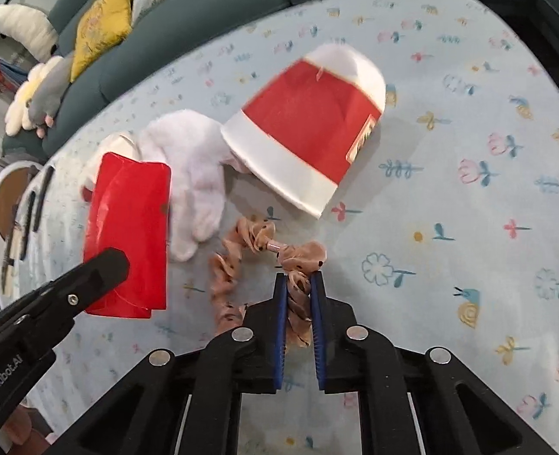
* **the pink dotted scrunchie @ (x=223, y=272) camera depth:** 15.4 centimetres.
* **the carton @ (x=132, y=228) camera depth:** 14.2 centimetres.
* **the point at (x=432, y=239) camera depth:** 12.1 centimetres.
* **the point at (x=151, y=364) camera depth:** 6.5 centimetres.
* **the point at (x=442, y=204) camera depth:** 12.3 centimetres.
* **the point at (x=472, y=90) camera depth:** 12.8 centimetres.
